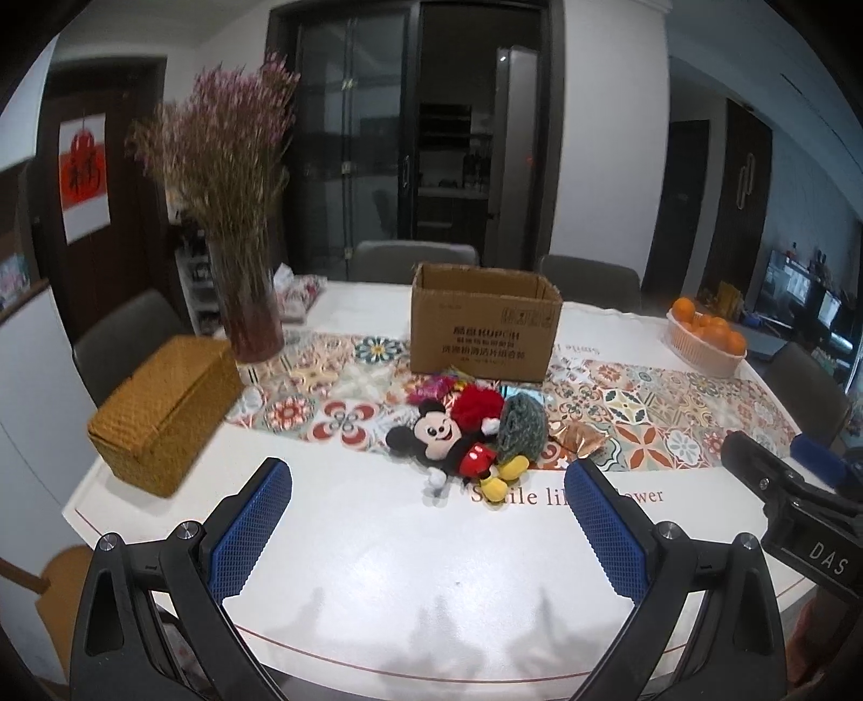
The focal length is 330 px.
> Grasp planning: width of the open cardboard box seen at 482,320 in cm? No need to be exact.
around 23 cm
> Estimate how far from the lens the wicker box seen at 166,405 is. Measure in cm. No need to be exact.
around 33 cm
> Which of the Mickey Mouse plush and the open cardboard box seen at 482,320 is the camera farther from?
the open cardboard box
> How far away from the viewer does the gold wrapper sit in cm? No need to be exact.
around 41 cm
